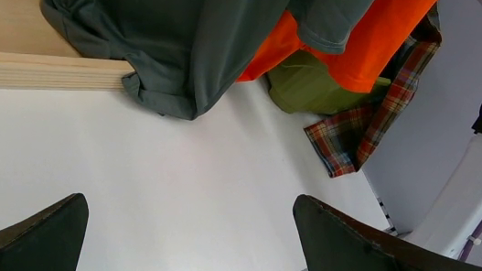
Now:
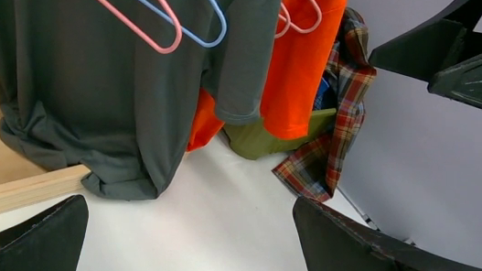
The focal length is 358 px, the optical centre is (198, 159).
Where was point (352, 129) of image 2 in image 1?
[403, 103]
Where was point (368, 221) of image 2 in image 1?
[380, 204]
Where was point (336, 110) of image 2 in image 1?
[390, 80]
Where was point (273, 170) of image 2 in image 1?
[305, 129]
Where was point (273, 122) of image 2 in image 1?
[343, 67]
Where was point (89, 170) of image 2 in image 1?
[132, 69]
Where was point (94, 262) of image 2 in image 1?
[118, 166]
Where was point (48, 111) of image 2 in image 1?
out of view
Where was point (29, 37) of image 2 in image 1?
out of view
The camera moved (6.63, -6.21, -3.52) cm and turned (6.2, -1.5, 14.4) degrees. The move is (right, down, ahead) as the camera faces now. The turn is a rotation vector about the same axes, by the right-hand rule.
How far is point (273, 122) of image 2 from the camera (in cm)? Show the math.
In image 1: (343, 67)
Lens distortion: small
With the camera's turn undone = (343, 67) rotated by (-6.2, 1.5, -14.4) degrees = (328, 73)
Shift in x = 328 - 273 = 55 px
Pixels from centre = 328 - 198 = 130 px
Depth = (focal length × move right - pixels from centre × move ahead) / shift = (358 × 6.63 - 130 × (-3.52)) / 55 = (2373.54 - (-457.6)) / 55 = 2831.14 / 55 = 51.5 cm
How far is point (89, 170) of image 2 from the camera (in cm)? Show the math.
In image 1: (132, 69)
Lens distortion: small
With the camera's turn undone = (132, 69) rotated by (-6.2, 1.5, -14.4) degrees = (128, 127)
Shift in y = 127 - 170 = -43 px
Pixels from centre = 127 - 159 = -32 px
Depth = (focal length × move down - pixels from centre × move ahead) / shift = (358 × (-6.21) - (-32) × (-3.52)) / (-43) = (-2223.18 - 112.64) / (-43) = -2335.82 / (-43) = 54.3 cm
